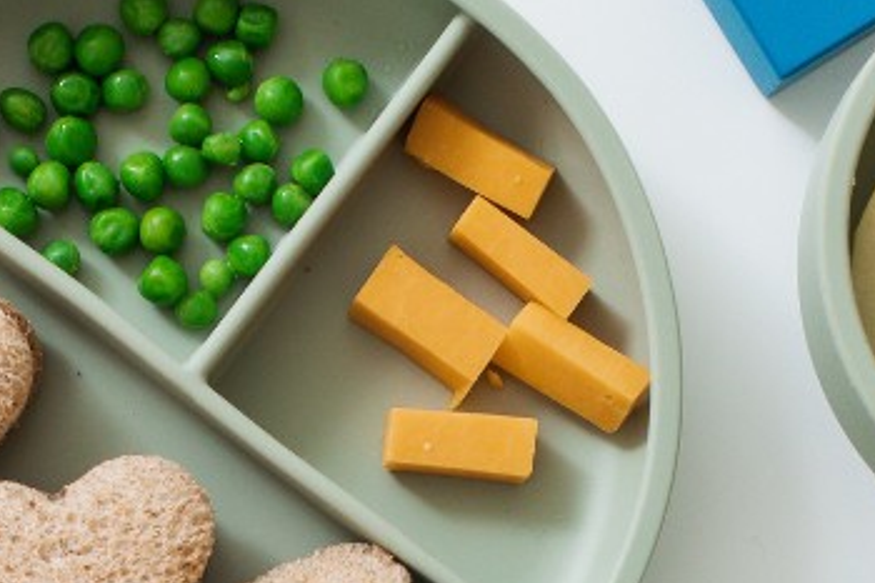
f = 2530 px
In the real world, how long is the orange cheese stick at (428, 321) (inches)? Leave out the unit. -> 1.1
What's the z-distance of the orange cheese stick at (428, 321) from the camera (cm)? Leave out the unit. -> 50.4
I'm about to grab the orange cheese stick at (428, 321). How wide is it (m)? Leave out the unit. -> 0.016
